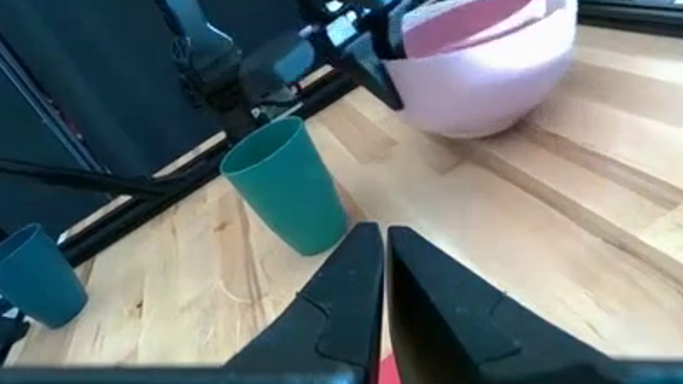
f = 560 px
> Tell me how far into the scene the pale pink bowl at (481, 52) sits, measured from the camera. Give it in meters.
0.418 meters
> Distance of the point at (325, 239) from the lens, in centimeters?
47.9 centimeters
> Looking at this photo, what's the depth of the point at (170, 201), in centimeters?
79.0 centimeters
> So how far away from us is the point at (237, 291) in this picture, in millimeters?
505 millimeters
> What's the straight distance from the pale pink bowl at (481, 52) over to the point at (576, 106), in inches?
4.3 inches
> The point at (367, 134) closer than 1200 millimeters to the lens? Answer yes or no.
yes
